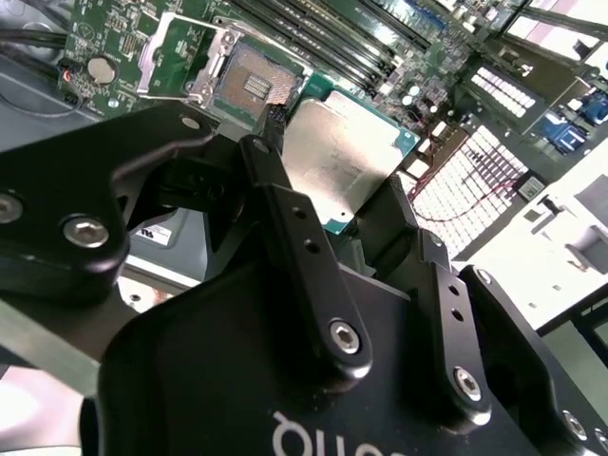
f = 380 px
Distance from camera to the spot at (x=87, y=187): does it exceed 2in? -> yes
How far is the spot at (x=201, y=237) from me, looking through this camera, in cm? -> 28cm
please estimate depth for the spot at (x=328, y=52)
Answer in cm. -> 30cm
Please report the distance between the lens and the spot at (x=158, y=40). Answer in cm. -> 24cm
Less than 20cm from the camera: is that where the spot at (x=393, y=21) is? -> no
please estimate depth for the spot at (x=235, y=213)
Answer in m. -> 0.11m
